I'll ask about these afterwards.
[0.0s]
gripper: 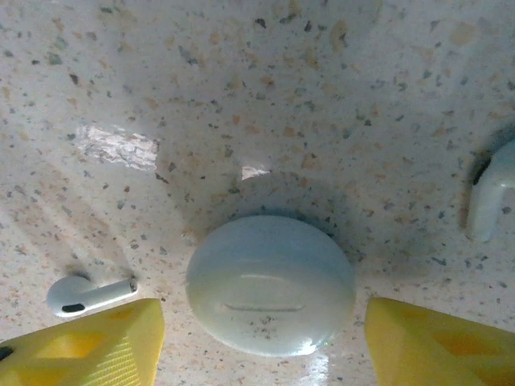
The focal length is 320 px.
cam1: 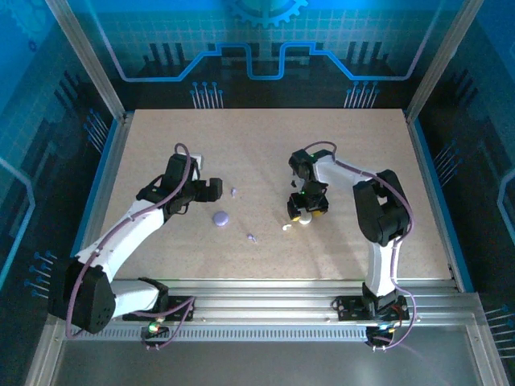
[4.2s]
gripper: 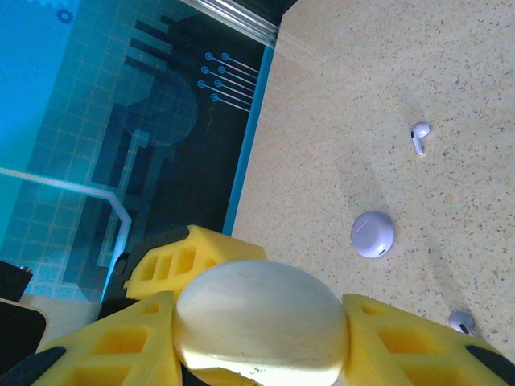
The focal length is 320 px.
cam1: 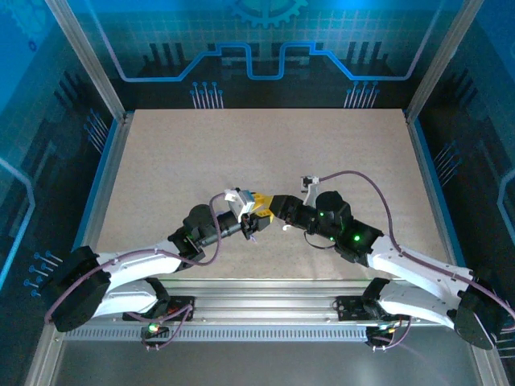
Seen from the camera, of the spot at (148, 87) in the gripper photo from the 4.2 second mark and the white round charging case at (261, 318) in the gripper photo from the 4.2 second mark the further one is the spot at (148, 87) in the gripper photo from the 4.2 second mark.
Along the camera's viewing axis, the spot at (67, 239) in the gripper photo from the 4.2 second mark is 620 mm out.
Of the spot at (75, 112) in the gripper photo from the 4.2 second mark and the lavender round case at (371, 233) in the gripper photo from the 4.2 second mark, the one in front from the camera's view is the lavender round case at (371, 233) in the gripper photo from the 4.2 second mark.
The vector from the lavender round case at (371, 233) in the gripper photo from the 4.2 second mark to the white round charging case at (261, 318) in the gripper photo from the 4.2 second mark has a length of 271 mm.
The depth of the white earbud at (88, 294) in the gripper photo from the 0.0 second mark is 108 mm.
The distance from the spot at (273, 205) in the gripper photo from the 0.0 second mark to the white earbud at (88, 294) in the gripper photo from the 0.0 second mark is 72 mm.
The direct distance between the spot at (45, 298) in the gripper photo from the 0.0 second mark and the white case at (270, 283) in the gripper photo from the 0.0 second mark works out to 106 mm.
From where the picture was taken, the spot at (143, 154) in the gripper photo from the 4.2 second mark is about 690 mm away.
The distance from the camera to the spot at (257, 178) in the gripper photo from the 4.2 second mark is 645 mm.
